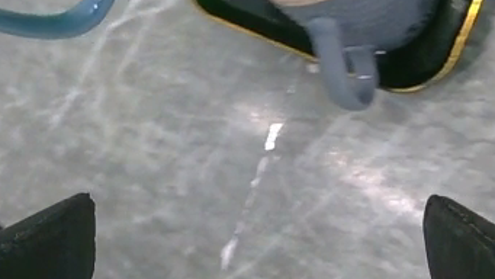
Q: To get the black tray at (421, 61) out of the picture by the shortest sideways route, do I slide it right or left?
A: Right
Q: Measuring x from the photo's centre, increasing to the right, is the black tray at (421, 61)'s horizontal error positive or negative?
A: Positive
